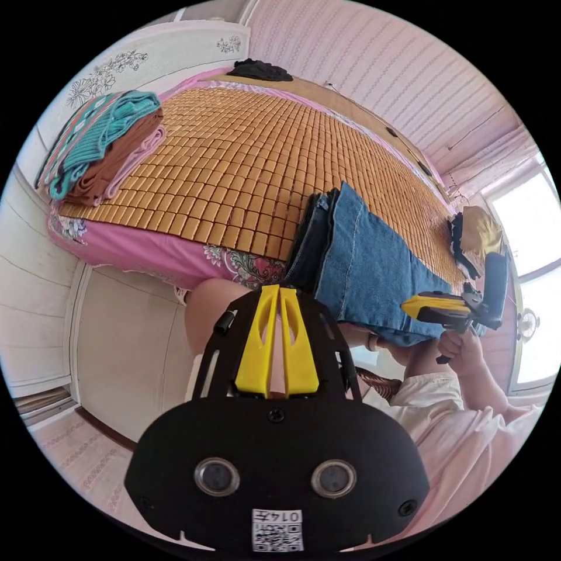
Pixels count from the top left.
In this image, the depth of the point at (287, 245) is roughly 37.4 centimeters.
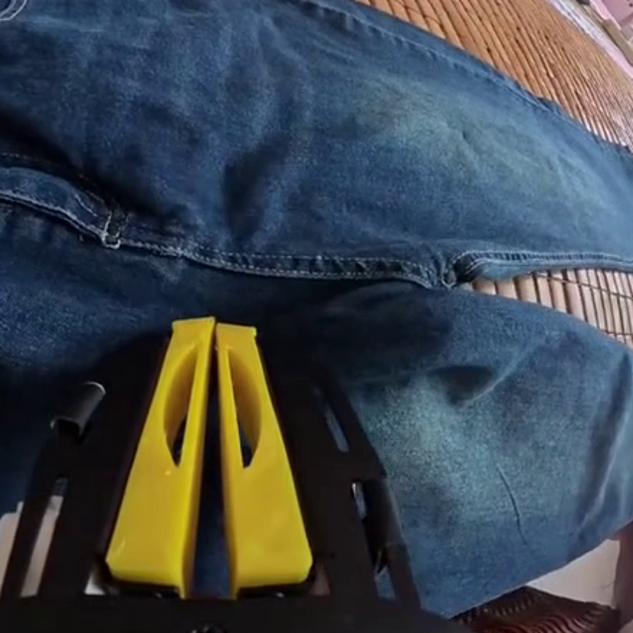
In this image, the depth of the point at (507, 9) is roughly 65.8 centimeters.
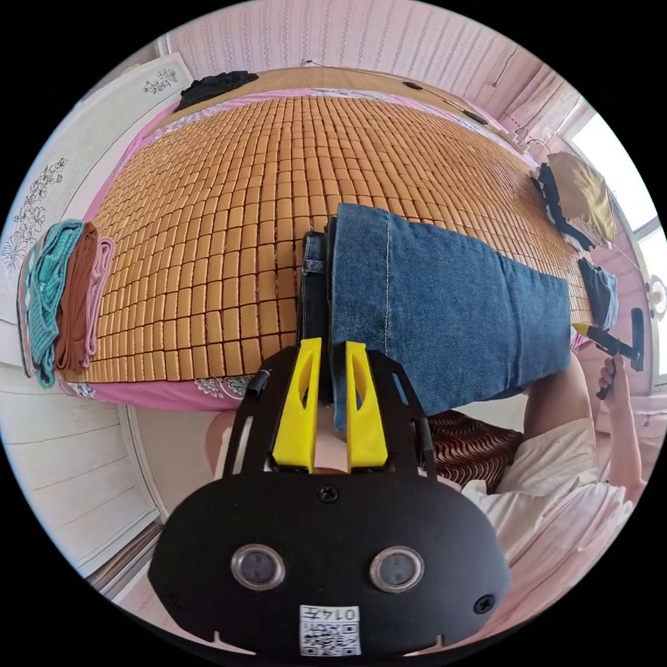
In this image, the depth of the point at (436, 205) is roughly 36.3 centimeters.
